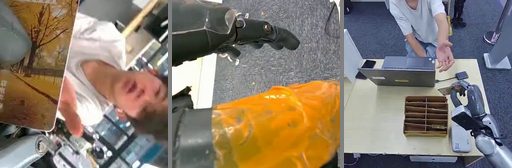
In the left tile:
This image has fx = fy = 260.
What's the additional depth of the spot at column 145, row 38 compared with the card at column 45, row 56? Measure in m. 2.99
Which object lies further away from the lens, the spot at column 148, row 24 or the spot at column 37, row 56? spot at column 148, row 24
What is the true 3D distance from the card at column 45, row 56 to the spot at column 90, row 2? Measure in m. 2.89
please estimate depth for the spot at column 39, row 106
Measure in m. 0.12
